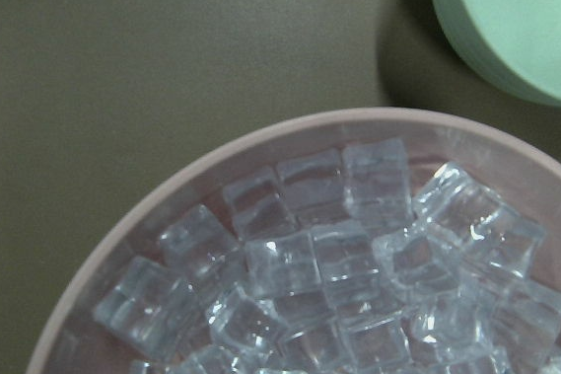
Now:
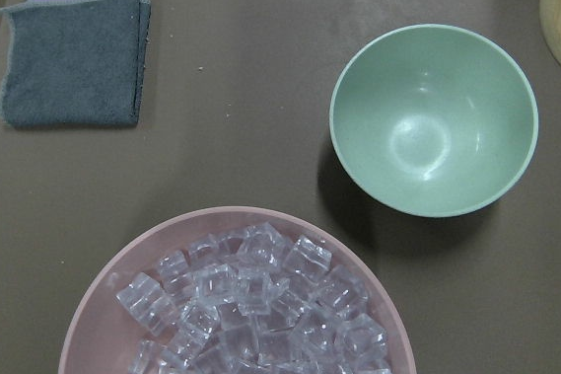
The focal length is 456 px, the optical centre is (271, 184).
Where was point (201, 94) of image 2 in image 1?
out of view
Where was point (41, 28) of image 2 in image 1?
out of view
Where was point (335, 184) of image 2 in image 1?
[402, 71]
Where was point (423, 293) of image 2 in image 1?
hidden
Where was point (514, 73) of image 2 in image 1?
out of view
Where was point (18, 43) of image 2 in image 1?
out of view
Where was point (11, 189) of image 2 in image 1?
out of view
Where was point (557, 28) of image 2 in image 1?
out of view
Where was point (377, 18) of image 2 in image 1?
out of view
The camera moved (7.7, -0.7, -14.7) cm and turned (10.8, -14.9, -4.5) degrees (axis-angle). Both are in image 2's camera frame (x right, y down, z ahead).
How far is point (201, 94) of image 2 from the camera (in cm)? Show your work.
In image 1: out of view, so can't triangulate
Estimated depth ≈ 39.0 cm
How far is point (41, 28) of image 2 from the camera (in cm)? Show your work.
In image 1: out of view, so can't triangulate
Estimated depth ≈ 41.0 cm
